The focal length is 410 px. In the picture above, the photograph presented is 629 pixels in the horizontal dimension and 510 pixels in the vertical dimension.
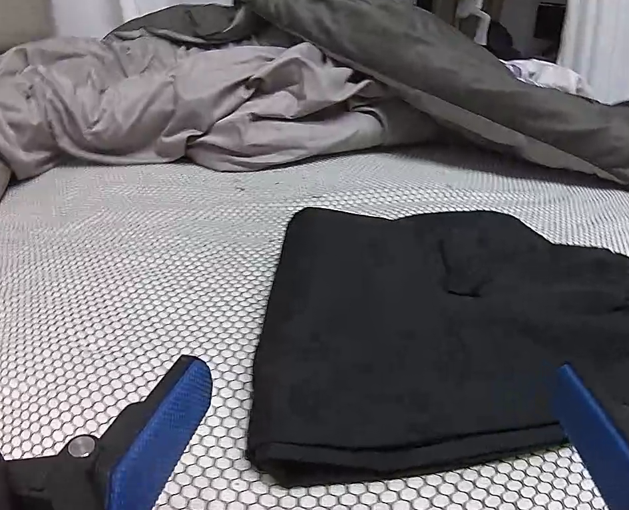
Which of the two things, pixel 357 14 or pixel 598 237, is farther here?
pixel 357 14

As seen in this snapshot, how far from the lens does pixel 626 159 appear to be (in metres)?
0.784

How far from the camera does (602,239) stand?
24.61 inches

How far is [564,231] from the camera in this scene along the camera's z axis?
64.6 cm

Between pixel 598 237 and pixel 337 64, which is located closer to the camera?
pixel 598 237

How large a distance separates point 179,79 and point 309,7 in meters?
0.375

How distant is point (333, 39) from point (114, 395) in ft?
2.755

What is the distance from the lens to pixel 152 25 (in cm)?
115.5

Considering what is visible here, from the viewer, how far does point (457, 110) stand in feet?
2.629

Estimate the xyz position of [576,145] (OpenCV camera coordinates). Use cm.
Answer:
(59.0, -25.4, 79.3)

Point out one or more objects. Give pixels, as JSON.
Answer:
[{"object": "honeycomb mattress", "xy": [60, 289]}]

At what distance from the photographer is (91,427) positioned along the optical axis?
0.995 ft

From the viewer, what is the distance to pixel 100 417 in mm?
314

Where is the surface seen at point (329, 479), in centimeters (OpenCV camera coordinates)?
(0.6, 16.5, 27.5)

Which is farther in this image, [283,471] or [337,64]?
[337,64]

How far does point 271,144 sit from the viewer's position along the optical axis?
0.837 m

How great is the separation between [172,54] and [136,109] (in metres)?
0.368

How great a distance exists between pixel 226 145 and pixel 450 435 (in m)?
0.713
